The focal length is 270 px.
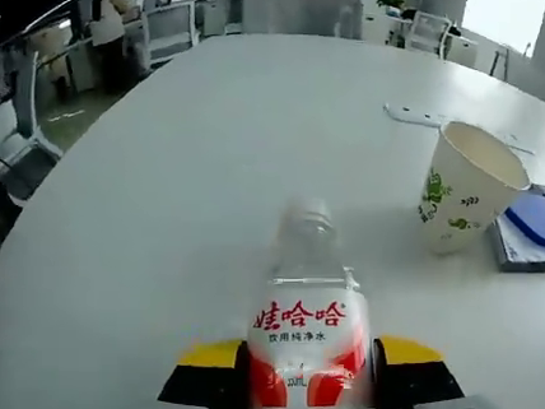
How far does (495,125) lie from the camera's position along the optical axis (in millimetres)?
349

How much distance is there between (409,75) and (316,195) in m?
0.459

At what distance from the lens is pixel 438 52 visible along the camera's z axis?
7.682ft

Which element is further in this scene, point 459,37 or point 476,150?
point 459,37

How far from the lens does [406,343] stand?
0.275 ft

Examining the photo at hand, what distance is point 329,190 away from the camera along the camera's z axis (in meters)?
0.220

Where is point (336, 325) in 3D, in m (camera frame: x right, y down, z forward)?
(0.021, 0.042, 0.085)

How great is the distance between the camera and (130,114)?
35.3cm

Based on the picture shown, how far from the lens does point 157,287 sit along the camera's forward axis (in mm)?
161

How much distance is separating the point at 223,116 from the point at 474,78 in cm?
77.4

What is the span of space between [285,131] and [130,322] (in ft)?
0.774

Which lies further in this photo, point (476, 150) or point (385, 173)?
point (385, 173)

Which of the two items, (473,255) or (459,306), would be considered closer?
(459,306)

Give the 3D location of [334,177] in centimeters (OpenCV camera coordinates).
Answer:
(5.4, -2.4, 23.2)

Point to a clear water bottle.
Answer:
(307, 359)

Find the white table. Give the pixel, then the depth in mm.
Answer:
[187, 175], 239 mm

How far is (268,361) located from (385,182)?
195 millimetres

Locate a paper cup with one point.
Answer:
(462, 187)

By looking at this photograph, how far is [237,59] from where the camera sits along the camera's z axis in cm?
52.3

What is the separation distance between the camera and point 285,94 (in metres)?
0.363
